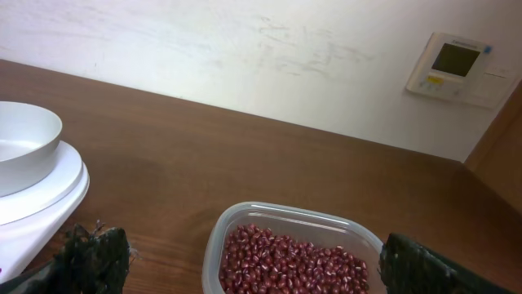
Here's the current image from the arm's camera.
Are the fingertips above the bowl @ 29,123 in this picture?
No.

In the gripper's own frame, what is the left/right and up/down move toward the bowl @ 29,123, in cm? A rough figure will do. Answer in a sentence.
The sideways and vertical offset from the gripper's axis to the bowl @ 29,123 is 26 cm left and 3 cm down.

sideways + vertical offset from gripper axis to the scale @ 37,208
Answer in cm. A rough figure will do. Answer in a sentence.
The gripper should go 21 cm left and 8 cm down.

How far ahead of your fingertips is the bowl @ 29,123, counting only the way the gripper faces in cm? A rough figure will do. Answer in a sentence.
That'd be 20 cm.

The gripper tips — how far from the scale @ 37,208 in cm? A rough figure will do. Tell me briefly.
Estimated at 26 cm.

